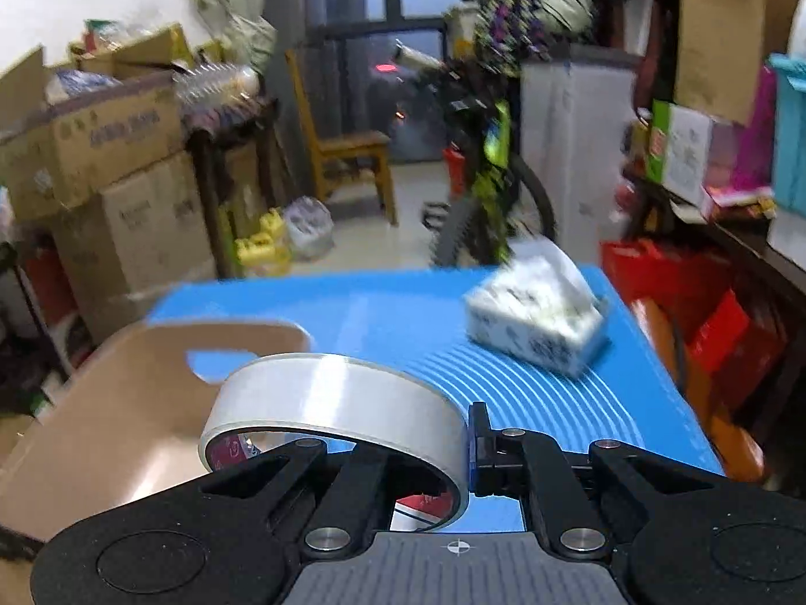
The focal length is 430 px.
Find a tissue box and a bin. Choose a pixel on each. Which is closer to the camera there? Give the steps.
Tissue box: at (536, 316), depth: about 41.4 cm
Bin: at (119, 416), depth: about 27.9 cm
Comparison: 27.9 < 41.4
Closer to the camera: bin
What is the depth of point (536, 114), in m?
1.576
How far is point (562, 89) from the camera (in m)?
1.287
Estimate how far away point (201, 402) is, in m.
0.333
